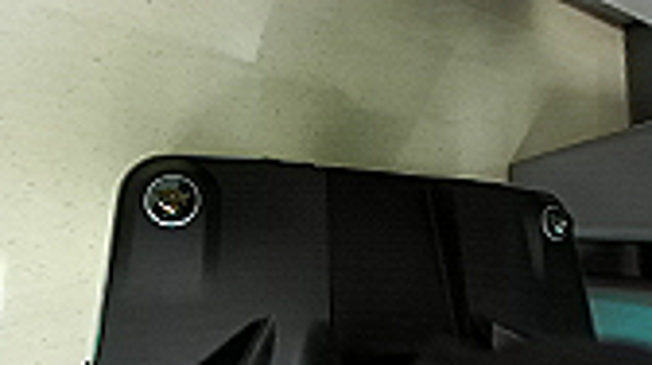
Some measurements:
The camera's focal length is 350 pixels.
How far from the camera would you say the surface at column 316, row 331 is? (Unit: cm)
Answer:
38.7 cm from the camera.
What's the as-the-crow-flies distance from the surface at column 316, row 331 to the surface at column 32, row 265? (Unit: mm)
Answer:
Around 472 mm, point to point.
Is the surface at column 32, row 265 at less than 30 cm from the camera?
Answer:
no
